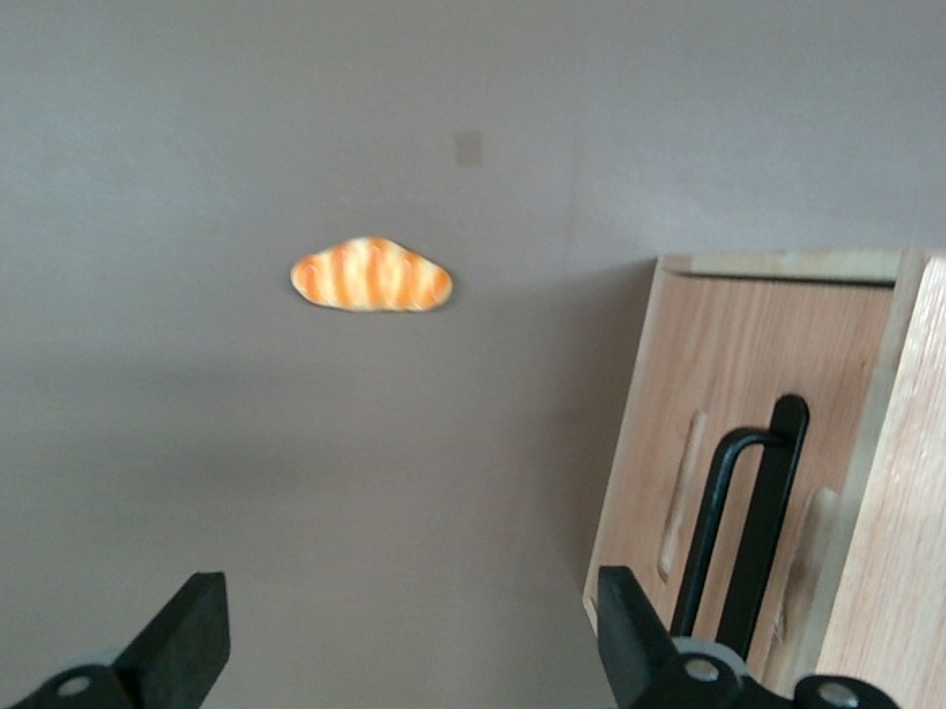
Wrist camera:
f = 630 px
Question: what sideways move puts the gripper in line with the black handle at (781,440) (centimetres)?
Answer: For the black handle at (781,440): 17.5 cm right.

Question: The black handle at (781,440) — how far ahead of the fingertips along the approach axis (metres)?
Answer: About 0.148 m along the axis.

